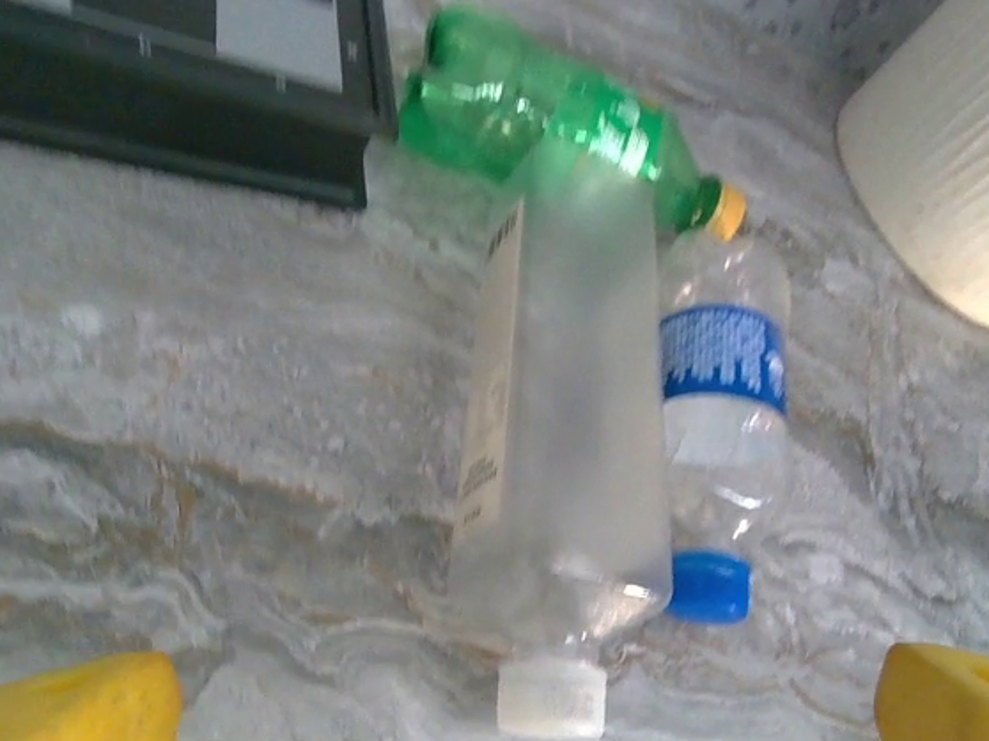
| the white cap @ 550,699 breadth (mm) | 20 |
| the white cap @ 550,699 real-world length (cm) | 2.9 |
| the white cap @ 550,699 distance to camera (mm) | 184 |
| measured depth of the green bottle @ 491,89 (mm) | 265 |
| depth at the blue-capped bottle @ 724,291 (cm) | 27.1 |
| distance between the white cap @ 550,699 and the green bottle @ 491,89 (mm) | 218 |
